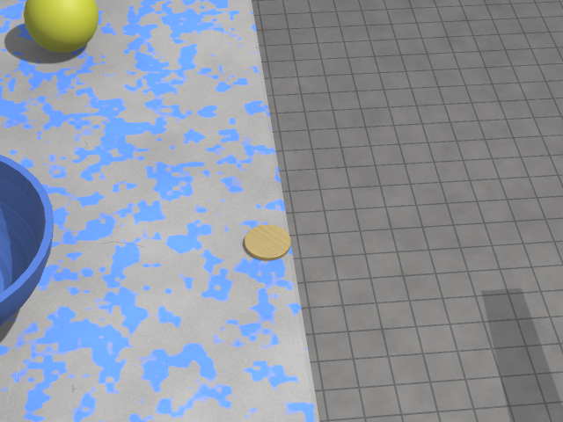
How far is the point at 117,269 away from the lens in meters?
0.450

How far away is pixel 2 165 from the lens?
439mm

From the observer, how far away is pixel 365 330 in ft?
4.909

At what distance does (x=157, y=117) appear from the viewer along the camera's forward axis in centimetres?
51.8

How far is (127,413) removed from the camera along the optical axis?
400mm

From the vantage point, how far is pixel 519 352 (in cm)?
147.5

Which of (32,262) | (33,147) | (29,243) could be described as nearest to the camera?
(32,262)

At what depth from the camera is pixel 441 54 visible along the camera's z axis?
6.363ft

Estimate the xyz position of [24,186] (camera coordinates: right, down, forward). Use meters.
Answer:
(-0.099, -0.009, 0.435)

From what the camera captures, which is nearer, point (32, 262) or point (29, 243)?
point (32, 262)

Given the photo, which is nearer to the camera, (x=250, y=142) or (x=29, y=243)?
(x=29, y=243)

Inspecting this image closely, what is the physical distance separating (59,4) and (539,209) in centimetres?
124.6

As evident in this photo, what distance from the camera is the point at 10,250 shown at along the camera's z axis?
443mm

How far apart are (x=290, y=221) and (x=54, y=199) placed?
3.830ft

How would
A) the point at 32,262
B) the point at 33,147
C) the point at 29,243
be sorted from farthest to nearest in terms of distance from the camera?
the point at 33,147 > the point at 29,243 > the point at 32,262

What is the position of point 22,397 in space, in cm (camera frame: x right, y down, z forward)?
(-9.3, 6.7, 40.4)

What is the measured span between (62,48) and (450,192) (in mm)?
1208

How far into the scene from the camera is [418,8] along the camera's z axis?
80.20 inches

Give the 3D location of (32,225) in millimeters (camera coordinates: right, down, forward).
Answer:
(-96, 6, 435)

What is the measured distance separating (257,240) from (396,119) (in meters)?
1.375

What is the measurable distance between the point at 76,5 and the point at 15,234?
5.36 inches

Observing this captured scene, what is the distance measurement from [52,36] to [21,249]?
134 mm
